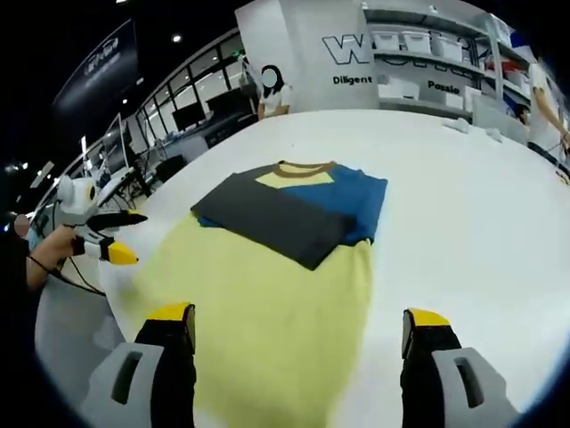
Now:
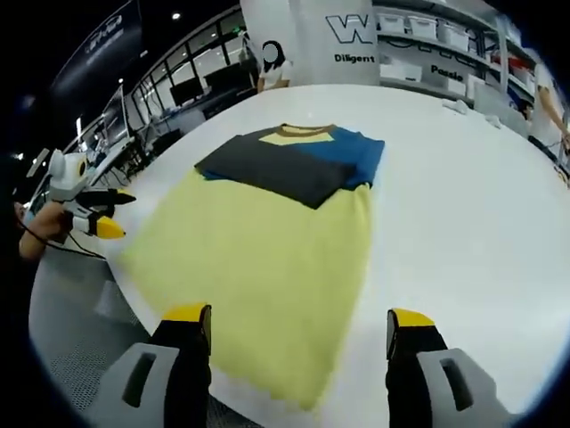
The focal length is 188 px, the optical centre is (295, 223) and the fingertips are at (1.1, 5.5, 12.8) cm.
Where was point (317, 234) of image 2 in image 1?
[315, 301]
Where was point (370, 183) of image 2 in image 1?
[371, 238]
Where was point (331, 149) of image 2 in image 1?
[330, 194]
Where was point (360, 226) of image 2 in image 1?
[360, 288]
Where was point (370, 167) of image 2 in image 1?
[371, 218]
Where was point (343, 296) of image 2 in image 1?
[339, 365]
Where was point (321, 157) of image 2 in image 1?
[319, 205]
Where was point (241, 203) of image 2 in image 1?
[236, 260]
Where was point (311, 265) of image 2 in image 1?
[308, 334]
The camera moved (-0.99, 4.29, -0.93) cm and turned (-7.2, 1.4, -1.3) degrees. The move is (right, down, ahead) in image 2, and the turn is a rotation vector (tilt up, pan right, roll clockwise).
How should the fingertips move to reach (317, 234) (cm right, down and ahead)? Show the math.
Same point in image 1: (315, 301)
Lens distortion: too large to triangulate
Depth by eye: about 19.2 cm
Right of the camera = (x - centre x) * depth / focal length = (317 - 295) * 19.2 / 188 = 2.2 cm
Down from the camera = (y - centre y) * depth / focal length = (234 - 223) * 19.2 / 188 = 1.1 cm
Offset = (right, down, depth) - fingertips = (2.2, 1.1, 19.2) - (1.1, 5.5, 12.8) = (1.1, -4.4, 6.4) cm
Between the fingers? no
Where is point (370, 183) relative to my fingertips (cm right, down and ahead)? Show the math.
Same point in image 1: (371, 238)
Lens distortion: too large to triangulate
Depth by eye: about 21.7 cm
Right of the camera: about 9.3 cm
Down from the camera: about -5.0 cm
Offset = (right, down, depth) - fingertips = (9.3, -5.0, 21.7) - (1.1, 5.5, 12.8) = (8.2, -10.5, 8.9) cm
Between the fingers? no
